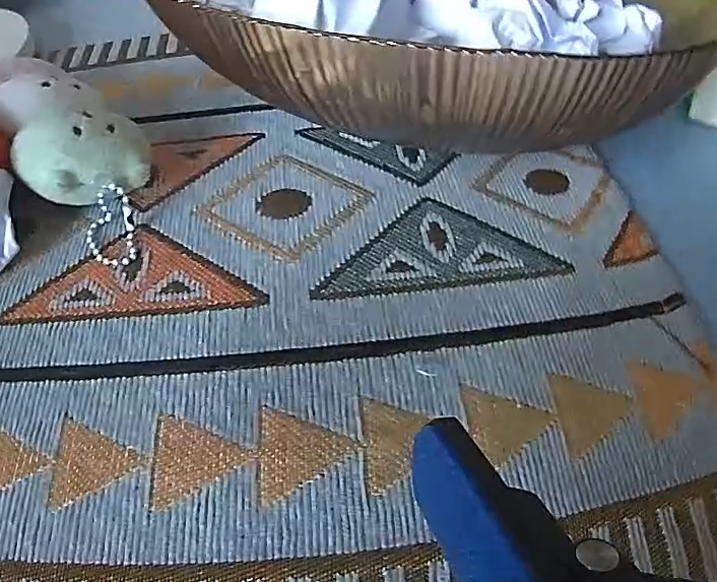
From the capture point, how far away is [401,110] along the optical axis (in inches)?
7.24

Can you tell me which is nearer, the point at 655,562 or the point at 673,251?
the point at 655,562

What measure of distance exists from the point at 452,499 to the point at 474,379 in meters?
0.076

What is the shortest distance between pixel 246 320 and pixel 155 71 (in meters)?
0.166

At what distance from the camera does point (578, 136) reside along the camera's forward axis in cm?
20.5

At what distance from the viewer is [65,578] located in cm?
12.6

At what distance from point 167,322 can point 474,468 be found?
113 millimetres

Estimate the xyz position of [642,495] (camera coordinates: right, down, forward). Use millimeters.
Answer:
(79, 54, 150)

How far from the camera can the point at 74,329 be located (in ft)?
0.576

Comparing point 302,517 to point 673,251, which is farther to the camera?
point 673,251

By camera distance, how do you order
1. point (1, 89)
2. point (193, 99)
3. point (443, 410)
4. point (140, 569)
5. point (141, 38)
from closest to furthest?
point (140, 569)
point (443, 410)
point (1, 89)
point (193, 99)
point (141, 38)

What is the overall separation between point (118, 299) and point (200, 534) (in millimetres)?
83

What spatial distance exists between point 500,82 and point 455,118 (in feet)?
0.071

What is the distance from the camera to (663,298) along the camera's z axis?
0.641 feet

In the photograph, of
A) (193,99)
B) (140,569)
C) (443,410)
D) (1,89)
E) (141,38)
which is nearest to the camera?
(140,569)

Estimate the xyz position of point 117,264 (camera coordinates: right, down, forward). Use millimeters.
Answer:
(-79, -8, 194)

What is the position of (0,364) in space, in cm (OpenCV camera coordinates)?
(-10.6, 2.4, 16.5)

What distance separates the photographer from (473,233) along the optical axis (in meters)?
0.212

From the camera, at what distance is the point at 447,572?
137 mm

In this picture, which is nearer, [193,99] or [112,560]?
[112,560]

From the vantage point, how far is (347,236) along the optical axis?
20.8 cm

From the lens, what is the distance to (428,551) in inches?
5.51

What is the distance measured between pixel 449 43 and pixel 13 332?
0.558 ft
